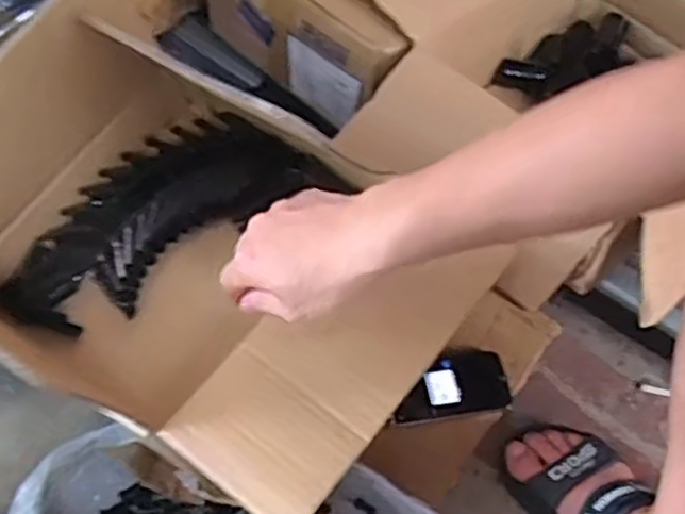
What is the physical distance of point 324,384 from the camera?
23.11 inches

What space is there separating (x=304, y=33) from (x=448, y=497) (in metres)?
0.520

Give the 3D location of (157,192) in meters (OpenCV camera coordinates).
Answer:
(-0.181, -0.061, 0.759)

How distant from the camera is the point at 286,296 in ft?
1.652

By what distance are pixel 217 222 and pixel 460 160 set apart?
376mm

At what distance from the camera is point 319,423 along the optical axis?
0.573 metres

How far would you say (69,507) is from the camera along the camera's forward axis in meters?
0.700

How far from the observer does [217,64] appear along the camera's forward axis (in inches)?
39.41

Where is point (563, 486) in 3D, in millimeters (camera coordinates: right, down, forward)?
(212, 221, 681)

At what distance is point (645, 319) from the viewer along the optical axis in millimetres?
718

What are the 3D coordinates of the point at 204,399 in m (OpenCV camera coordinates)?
(-0.109, 0.115, 0.586)

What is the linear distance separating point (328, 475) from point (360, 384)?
7.6cm

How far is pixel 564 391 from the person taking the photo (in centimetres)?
80.4

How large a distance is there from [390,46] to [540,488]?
466 mm

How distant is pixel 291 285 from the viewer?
1.618ft

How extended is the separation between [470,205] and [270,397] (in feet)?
0.821

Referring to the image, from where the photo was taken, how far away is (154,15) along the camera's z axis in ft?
3.250

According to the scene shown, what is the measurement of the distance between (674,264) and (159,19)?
0.693m
